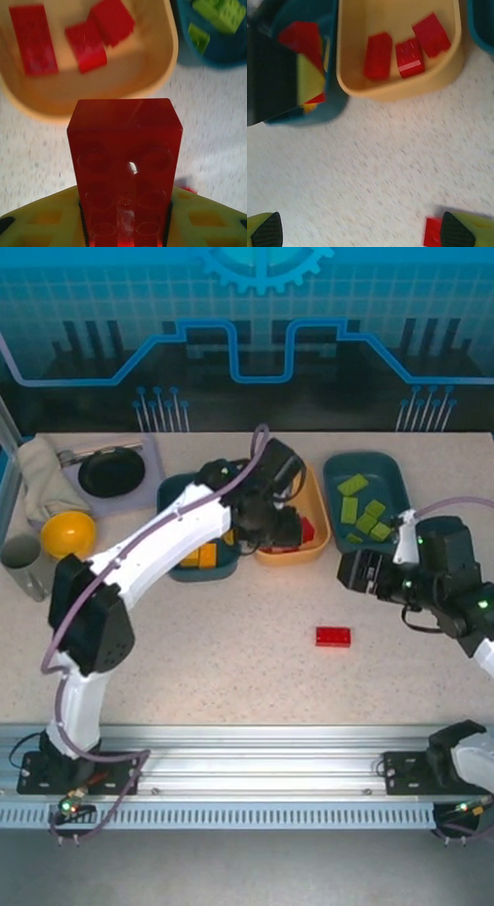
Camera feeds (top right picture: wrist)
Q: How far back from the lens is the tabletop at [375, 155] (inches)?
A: 13.7
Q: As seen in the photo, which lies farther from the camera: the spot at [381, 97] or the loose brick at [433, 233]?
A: spot at [381, 97]
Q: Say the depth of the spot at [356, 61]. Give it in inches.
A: 14.8
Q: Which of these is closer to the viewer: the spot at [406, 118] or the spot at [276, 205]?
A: spot at [406, 118]
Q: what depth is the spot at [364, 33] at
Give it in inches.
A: 16.0
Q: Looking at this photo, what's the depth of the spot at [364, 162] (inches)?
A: 14.0
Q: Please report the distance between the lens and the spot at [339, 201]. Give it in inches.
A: 14.2
